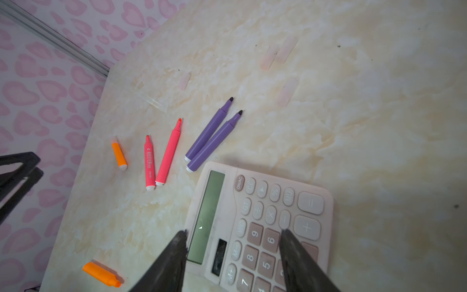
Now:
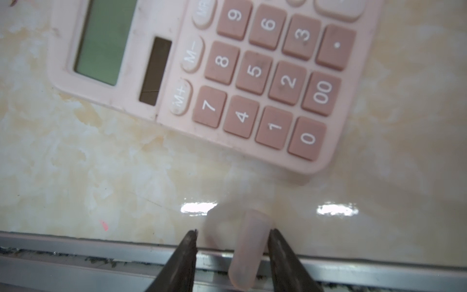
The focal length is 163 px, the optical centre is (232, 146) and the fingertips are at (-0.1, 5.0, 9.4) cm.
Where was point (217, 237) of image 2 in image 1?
out of view
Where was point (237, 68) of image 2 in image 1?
[258, 261]
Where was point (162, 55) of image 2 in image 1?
[222, 248]
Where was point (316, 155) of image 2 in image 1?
out of view
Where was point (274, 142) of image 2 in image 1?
out of view
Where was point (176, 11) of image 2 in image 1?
[228, 228]
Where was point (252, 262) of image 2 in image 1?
out of view
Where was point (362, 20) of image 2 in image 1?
[319, 241]
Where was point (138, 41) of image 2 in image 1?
[212, 241]
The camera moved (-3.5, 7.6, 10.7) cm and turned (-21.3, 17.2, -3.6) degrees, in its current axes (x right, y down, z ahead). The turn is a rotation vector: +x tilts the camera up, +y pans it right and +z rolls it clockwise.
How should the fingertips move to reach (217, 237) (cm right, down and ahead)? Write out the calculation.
Same point in image 1: out of view, so can't triangulate
Estimated depth ~ 10.5 cm
Right of the camera ~ -1.0 cm
Down from the camera ~ 5.5 cm
From the fingertips = (right, down, depth) - fingertips = (-1.0, 5.5, 10.5) - (-0.1, 5.0, 9.4) = (-0.9, 0.5, 1.1) cm
If I closed now, would that point be between the fingertips? maybe
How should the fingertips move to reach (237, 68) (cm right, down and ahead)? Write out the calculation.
Same point in image 1: (258, 261)
Lens distortion: small, but non-square pixels can throw off triangulation
Estimated depth ~ 8.2 cm
Right of the camera ~ 0.3 cm
Down from the camera ~ -3.7 cm
From the fingertips = (right, down, depth) - fingertips = (0.3, -3.7, 8.2) - (-0.1, 5.0, 9.4) = (0.4, -8.7, -1.2) cm
If I closed now, would that point be between the fingertips? no
